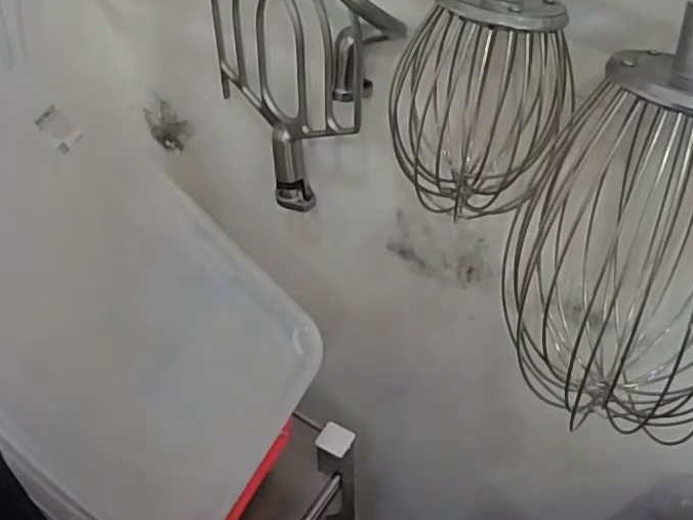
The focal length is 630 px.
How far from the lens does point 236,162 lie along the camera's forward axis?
811mm

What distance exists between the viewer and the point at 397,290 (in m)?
0.791

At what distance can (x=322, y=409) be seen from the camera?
3.734 feet

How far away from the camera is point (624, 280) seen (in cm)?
48.8

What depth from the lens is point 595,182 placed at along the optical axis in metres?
0.448

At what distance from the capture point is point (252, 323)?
522 millimetres

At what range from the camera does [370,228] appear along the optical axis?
2.436 feet

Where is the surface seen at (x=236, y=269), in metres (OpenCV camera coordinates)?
(-0.091, 0.009, 0.517)

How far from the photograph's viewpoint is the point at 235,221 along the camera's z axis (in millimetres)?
893

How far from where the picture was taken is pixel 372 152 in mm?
665
